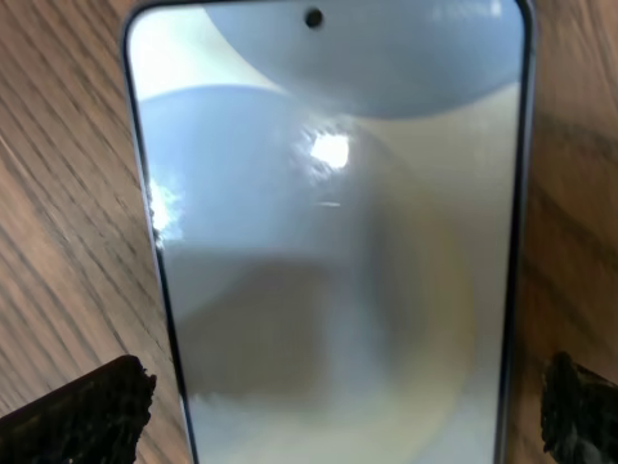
- What is the remaining forward travel for the fingers to reach the phone located at (331, 111)? Tell me briefly.
- Close to 8 mm.
- Move the end effector until it points at the phone located at (331, 111) — how far in each direction, sideways and vertical? Tell me briefly.
- You'd go 3 mm left and 58 mm up.
